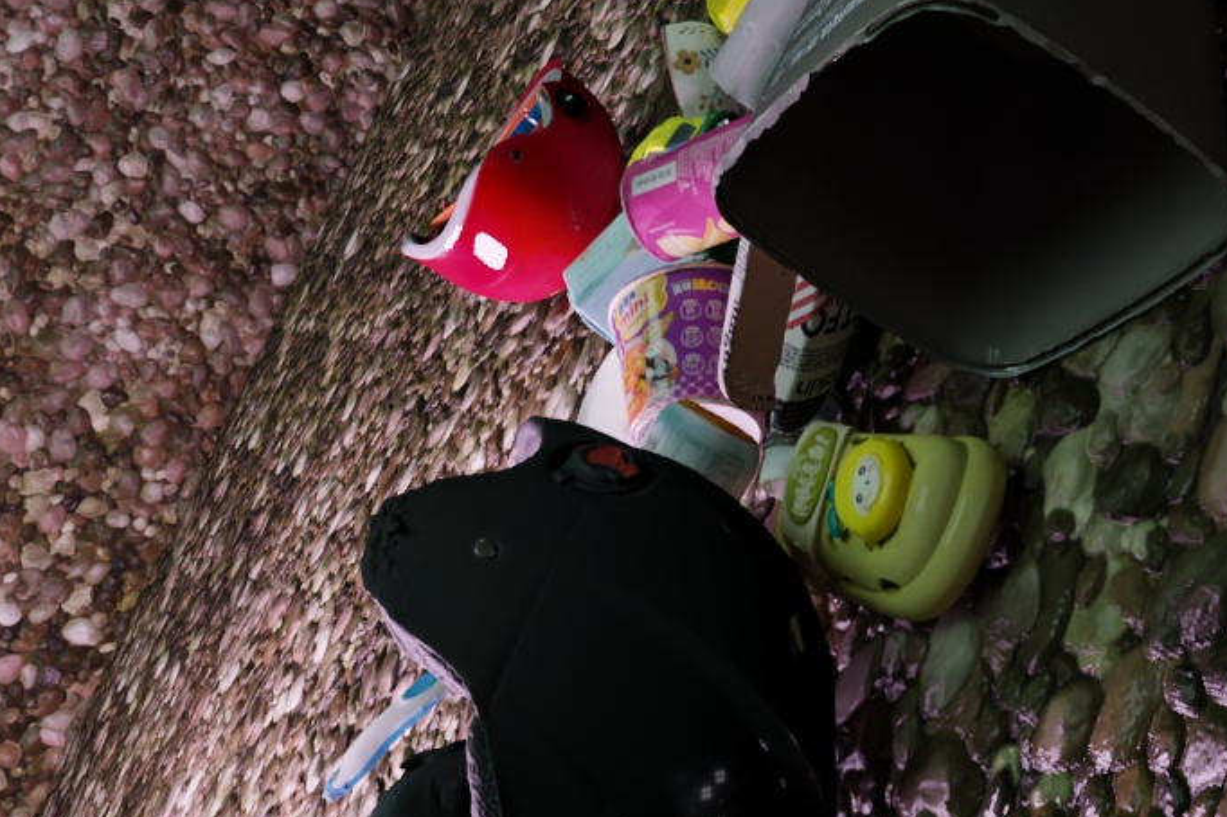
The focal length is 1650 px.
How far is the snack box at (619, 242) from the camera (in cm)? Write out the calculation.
Edges: (714, 111), (591, 329)
True span ≈ 18.5 cm
Apparent span = √((714 - 591)² + (329 - 111)²) = 250 px
Distance = focal length × true span / apparent span = 1650 × 18.5 / 250 = 122.1 cm
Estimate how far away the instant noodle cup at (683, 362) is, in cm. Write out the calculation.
Edges: (639, 278), (637, 441)
True span ≈ 10.4 cm
Apparent span = √((639 - 637)² + (441 - 278)²) = 163 px
Distance = focal length × true span / apparent span = 1650 × 10.4 / 163 = 105.3 cm
